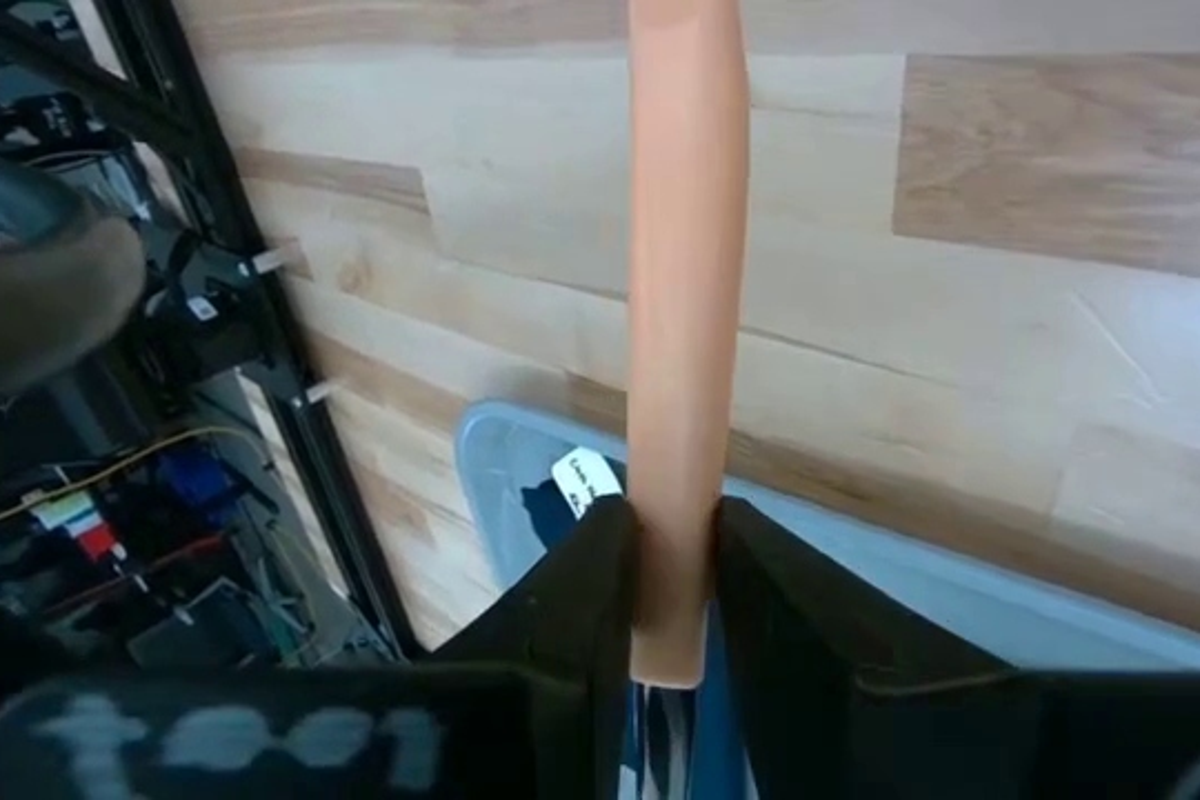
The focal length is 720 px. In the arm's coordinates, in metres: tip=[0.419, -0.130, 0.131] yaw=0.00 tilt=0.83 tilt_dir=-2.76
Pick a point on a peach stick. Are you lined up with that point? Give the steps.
Peach stick: at (685, 334)
Spot straight below the gripper: (1022, 265)
Gap right in the picture ≈ 0.000 m
Gap up in the picture ≈ 0.035 m, ignoring height (the point only appears below the landing spot because of the viewpoint)
Picture right, in the arm's axes = (cos(yaw), sin(yaw)) = (cos(0.00), sin(0.00)) = (1.000, 0.000)
Picture up, in the arm's axes = (-sin(yaw), cos(yaw)) = (0.000, 1.000)
Move = gap right × picture right + gap up × picture up = 0.000 × (1.000, 0.000) + 0.035 × (0.000, 1.000) = (0.000, 0.035) m
New position = tip + move = (0.419, -0.130) + (0.000, 0.035) = (0.419, -0.095) m
Distance to move = √(0.000² + 0.035²) = 0.035 m
Lined up (within 0.02 m)? 0.035 ≥ 0.02, so no
